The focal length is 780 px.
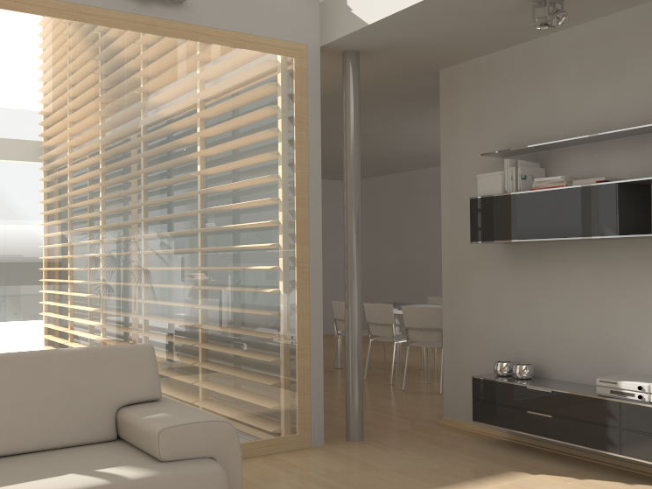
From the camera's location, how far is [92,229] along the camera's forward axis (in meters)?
4.47

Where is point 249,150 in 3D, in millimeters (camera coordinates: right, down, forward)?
(-484, -604, 5007)

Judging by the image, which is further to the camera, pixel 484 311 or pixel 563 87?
pixel 484 311

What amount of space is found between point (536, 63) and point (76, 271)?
10.4 ft

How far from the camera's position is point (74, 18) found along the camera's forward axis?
4.46 meters

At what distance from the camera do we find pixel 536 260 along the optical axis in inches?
199

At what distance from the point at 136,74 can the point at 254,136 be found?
814 millimetres

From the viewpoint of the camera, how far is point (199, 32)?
484 cm

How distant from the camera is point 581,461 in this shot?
4.64 m

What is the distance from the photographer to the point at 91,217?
447 cm

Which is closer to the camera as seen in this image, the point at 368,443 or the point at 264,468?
the point at 264,468

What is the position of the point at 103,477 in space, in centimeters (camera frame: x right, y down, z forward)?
(-84, 88, 299)

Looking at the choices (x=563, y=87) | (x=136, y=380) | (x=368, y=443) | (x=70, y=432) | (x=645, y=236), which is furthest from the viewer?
(x=368, y=443)

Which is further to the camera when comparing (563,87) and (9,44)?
(563,87)

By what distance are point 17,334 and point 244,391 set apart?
1.40 metres

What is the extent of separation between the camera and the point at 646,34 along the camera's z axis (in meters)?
4.36

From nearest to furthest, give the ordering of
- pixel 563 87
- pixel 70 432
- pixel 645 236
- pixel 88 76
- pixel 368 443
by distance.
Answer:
pixel 70 432 → pixel 645 236 → pixel 88 76 → pixel 563 87 → pixel 368 443

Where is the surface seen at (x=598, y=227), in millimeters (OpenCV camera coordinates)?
(1529, -94, 4277)

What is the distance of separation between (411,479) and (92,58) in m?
3.00

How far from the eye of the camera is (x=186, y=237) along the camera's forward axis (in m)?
4.77

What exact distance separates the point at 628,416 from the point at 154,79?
3322mm

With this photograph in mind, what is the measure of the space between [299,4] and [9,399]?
314cm

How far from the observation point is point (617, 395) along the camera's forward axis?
4.20 meters
